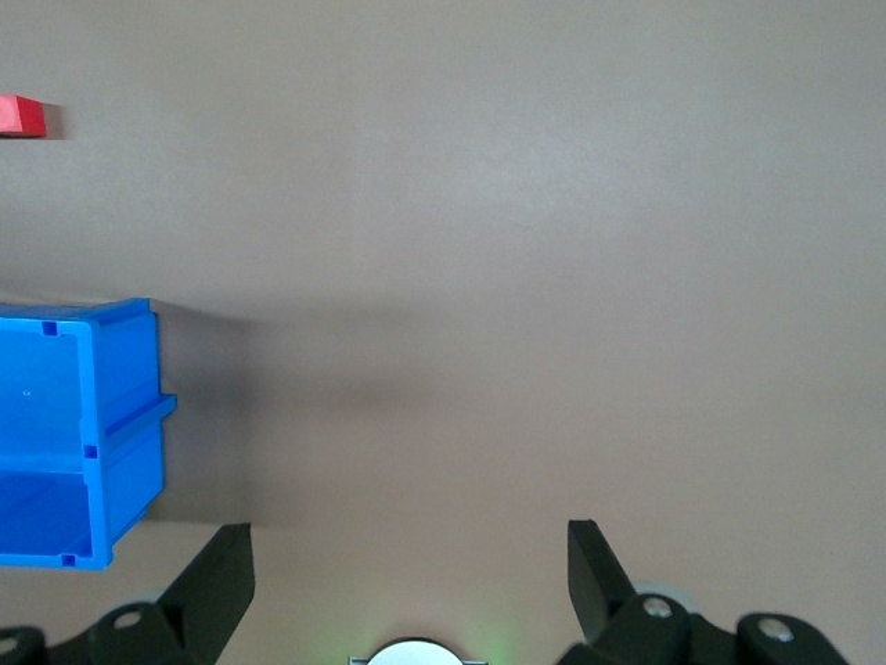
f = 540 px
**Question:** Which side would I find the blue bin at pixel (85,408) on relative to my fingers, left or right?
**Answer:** left

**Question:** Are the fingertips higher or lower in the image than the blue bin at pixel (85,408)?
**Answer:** lower

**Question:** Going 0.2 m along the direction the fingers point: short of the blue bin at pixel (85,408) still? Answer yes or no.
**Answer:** yes

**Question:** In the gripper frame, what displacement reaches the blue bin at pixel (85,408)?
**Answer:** left by 0.313 m, down by 0.043 m, forward by 0.317 m

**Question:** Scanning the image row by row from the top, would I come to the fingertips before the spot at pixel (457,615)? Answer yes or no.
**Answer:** yes

